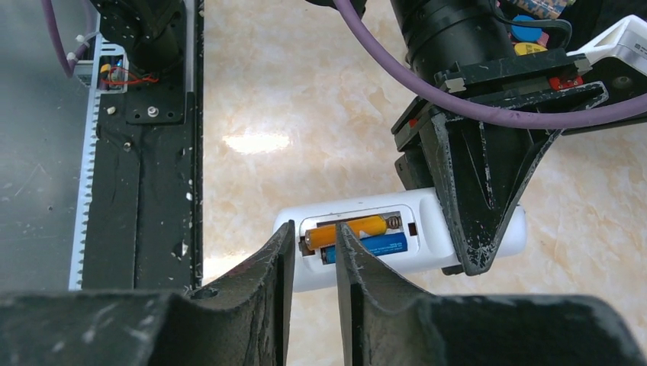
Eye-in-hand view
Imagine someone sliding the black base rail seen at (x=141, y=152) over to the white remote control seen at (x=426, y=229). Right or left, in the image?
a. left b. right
b
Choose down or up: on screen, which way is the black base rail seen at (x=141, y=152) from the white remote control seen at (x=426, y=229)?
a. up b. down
a
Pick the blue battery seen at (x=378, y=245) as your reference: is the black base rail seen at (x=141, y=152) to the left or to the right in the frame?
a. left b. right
a
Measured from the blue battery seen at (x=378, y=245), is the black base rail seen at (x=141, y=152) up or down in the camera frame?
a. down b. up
b
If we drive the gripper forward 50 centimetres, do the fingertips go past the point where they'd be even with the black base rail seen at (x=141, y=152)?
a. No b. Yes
b
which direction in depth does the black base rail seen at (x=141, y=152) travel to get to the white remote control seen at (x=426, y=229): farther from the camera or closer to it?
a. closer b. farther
a
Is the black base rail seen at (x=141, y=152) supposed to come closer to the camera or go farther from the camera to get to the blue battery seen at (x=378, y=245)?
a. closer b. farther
a
